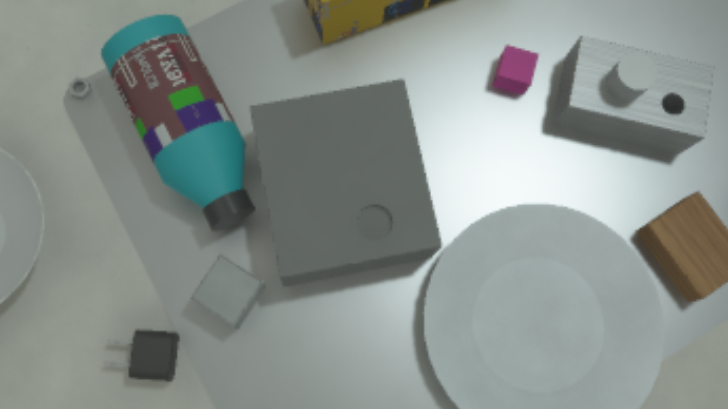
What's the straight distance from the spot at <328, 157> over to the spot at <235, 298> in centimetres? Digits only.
10.1

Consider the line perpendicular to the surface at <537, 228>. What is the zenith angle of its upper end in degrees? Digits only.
25

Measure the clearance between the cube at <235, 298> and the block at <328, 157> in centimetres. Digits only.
1.1

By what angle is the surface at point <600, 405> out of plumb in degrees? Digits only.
64

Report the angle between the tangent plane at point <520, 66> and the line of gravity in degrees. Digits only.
90

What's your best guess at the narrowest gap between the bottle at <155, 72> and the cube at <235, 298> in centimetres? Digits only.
1.6

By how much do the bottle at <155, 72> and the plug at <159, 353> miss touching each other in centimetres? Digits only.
6.5

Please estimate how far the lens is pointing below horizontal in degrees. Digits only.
78

